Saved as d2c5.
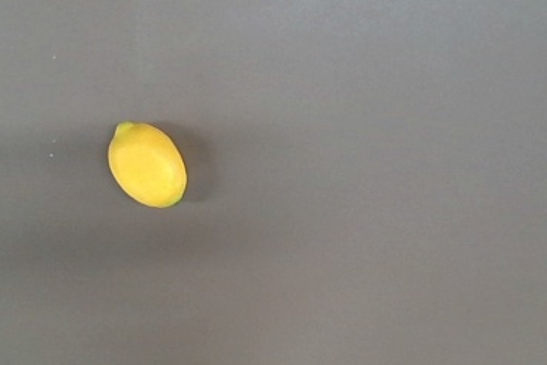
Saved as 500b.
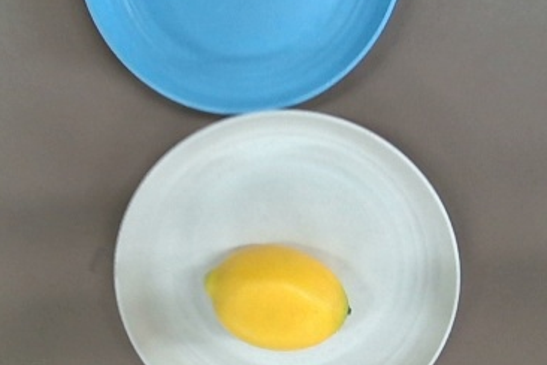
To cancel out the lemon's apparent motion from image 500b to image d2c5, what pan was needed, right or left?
left

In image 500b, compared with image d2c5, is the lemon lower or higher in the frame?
lower

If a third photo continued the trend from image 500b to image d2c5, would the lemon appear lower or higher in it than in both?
higher

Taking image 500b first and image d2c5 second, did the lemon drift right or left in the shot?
left

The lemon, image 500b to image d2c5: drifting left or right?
left

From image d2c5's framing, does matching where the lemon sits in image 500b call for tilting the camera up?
yes

